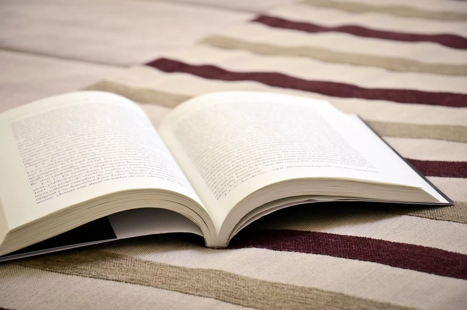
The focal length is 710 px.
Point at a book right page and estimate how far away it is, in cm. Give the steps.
Position in the image: (271, 146)
Edges: (162, 138), (420, 177)
Apparent span = sqrt((420 - 162)^2 + (177 - 138)^2) = 261 px
Physical span: about 16.0 cm
Depth = focal length * physical span / apparent span = 710 * 16.0 / 261 = 43.5 cm
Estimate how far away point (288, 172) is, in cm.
39.7
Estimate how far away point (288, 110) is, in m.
0.472
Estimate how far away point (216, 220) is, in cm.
39.6
